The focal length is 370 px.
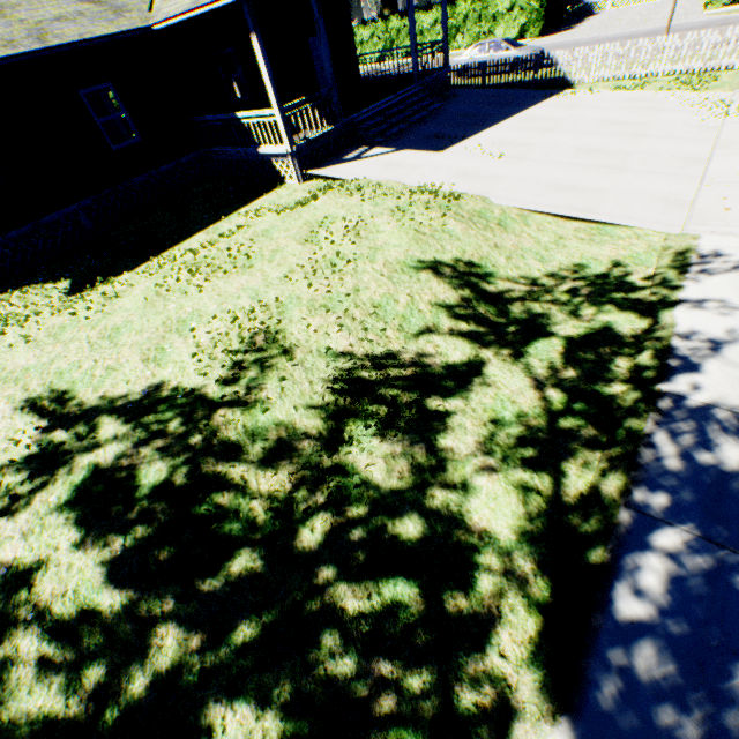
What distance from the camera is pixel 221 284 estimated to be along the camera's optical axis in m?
7.61

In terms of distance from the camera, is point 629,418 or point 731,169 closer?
point 629,418

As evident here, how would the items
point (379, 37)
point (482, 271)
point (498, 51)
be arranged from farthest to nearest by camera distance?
point (379, 37) → point (498, 51) → point (482, 271)

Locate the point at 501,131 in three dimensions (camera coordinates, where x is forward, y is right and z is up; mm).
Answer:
(12266, 4389, 7915)

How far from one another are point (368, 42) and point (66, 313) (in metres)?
40.9

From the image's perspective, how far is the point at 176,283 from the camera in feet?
26.2

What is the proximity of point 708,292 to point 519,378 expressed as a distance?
11.2ft

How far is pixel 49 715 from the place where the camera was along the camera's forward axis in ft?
11.1

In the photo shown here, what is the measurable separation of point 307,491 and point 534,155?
11148mm

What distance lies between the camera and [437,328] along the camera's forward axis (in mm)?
6133

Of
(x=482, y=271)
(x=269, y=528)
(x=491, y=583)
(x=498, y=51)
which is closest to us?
(x=491, y=583)

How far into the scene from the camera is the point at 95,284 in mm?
9188

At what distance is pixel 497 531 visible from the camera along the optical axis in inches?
158

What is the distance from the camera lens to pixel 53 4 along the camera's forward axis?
11.0 metres

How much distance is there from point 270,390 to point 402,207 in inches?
225

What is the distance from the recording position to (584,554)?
11.9ft

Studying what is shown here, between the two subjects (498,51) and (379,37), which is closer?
(498,51)

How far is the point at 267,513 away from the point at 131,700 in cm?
196

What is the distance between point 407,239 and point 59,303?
26.6ft

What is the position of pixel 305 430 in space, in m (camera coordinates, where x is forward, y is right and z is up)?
(5.15, -0.89, -0.85)

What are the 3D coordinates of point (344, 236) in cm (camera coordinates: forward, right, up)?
(805, -54, 291)

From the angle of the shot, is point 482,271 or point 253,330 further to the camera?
point 482,271

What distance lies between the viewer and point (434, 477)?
14.9 feet
